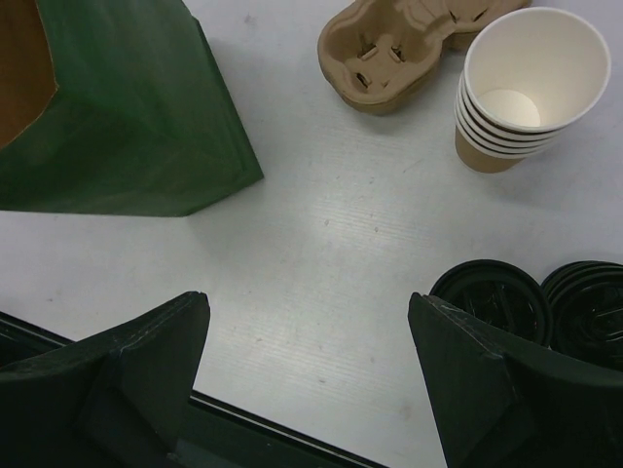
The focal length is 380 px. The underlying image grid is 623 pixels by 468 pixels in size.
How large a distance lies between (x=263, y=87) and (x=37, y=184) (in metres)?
0.30

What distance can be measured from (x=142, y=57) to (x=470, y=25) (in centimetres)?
28.3

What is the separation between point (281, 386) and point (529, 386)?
36.9 cm

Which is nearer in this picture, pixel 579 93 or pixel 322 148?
pixel 579 93

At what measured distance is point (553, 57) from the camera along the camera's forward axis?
0.27 meters

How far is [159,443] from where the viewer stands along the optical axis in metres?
0.10

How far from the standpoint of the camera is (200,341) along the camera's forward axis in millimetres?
139

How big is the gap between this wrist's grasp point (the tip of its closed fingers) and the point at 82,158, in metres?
0.15

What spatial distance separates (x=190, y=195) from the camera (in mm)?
373

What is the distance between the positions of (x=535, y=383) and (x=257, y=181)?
0.40m

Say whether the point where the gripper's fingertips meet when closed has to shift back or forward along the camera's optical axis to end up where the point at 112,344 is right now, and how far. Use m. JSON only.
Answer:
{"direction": "back", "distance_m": 0.063}

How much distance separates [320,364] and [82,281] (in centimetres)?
31.7

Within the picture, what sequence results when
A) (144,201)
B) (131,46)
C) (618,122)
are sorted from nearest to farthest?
(131,46), (144,201), (618,122)

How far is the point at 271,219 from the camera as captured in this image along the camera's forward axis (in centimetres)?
43.2

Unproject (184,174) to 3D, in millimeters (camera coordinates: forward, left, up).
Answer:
(308, 101, 47)

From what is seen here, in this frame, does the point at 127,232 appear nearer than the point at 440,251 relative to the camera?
No

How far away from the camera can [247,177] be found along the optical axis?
0.41 metres

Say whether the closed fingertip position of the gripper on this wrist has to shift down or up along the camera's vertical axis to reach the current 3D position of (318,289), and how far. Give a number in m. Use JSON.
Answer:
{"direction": "down", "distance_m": 0.041}

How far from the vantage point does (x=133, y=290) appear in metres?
0.46

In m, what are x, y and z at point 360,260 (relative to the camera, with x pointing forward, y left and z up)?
(0.403, -0.054, -0.029)

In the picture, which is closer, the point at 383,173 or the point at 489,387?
the point at 489,387

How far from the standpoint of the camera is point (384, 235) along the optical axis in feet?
1.31

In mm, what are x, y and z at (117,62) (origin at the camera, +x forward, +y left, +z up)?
(206, 105, 92)

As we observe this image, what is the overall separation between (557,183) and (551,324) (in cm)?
16.6

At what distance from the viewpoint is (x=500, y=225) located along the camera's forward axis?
0.38 meters

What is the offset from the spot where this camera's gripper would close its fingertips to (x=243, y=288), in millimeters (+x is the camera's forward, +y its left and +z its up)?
(279, 70, -43)

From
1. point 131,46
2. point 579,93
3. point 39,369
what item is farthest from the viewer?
point 579,93
